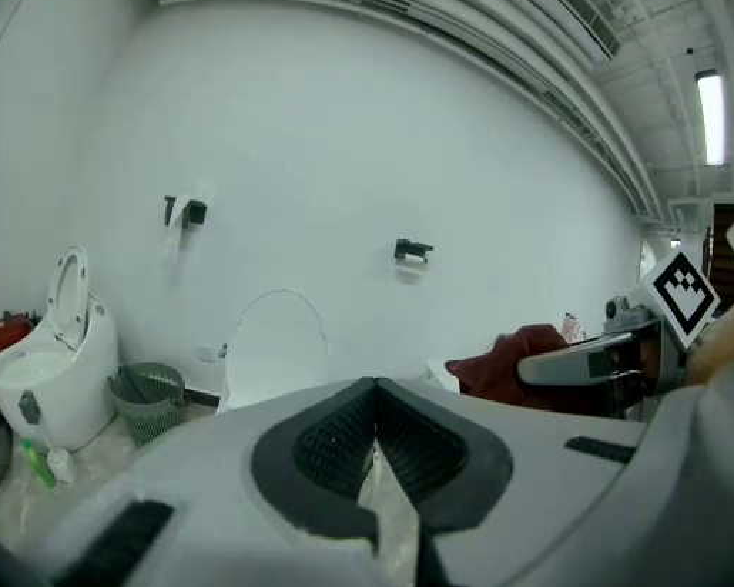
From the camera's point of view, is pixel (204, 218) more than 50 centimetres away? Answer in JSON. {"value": true}
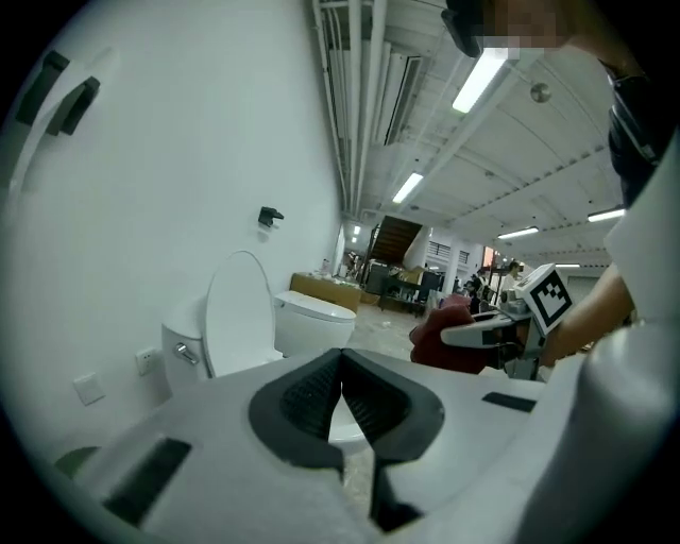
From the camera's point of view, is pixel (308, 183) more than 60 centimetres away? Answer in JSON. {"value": true}
